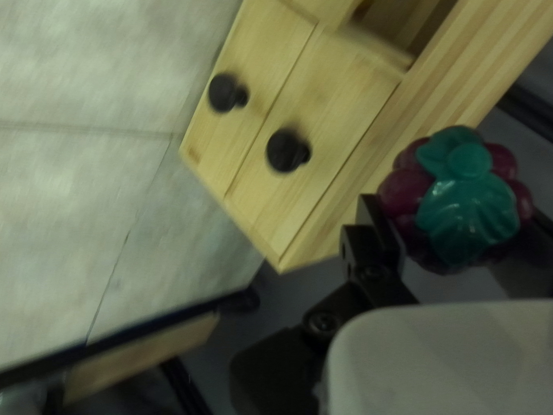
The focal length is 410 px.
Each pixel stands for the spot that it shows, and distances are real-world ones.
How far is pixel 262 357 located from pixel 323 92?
8.75 inches

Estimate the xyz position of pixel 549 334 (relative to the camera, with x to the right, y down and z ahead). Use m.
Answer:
(0.049, 0.023, 0.076)

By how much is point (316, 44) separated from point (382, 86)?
0.061 m

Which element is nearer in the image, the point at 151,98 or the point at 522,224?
the point at 522,224

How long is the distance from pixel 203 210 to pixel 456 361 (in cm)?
44.6

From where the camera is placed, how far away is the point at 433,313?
80 millimetres

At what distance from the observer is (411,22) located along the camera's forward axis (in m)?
0.335

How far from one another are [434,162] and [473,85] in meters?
0.226

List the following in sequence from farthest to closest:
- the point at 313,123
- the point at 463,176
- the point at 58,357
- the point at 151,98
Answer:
the point at 58,357 > the point at 151,98 > the point at 313,123 > the point at 463,176

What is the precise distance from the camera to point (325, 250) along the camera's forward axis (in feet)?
1.138

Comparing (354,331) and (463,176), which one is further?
(463,176)

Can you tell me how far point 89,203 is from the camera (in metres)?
0.371

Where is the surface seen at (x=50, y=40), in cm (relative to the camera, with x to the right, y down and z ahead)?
(-14.3, -10.6, 25.7)

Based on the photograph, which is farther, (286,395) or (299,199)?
(299,199)

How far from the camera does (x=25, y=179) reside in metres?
0.313

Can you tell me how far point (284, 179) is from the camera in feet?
1.019

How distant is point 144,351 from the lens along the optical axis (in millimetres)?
661

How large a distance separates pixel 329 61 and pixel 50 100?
0.195m

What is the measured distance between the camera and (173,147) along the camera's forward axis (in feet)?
1.285

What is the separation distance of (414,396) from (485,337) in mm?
19

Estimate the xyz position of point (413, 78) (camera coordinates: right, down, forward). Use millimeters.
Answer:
(81, -77, 247)

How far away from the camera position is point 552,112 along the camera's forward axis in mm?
542

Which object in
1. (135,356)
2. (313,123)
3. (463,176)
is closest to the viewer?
(463,176)
